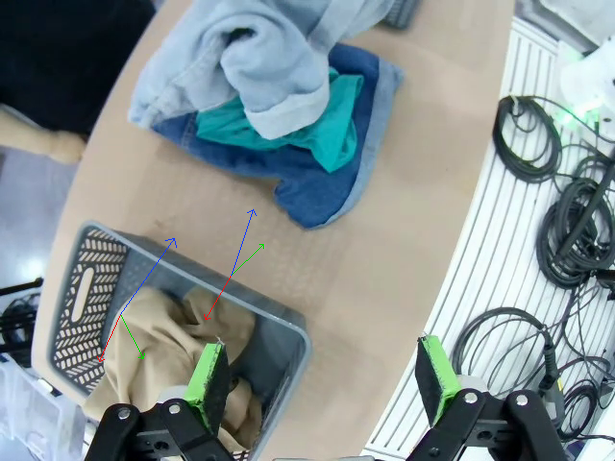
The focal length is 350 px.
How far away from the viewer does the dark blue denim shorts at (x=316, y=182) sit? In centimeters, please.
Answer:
It's about 41.6 cm away.
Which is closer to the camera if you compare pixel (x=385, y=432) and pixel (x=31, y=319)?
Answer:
It's pixel (x=385, y=432).
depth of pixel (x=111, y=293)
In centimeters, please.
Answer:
Its depth is about 46.7 cm.
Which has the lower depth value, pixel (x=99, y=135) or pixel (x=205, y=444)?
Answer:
Pixel (x=205, y=444) is closer.
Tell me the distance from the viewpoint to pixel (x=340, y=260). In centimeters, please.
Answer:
Close to 46.6 cm.
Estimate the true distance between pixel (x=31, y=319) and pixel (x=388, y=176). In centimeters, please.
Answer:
Just about 179.1 cm.
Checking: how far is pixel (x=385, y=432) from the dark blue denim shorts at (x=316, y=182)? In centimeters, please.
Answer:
About 50.3 cm apart.
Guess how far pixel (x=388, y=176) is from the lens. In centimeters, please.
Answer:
Maybe 46.8 cm.
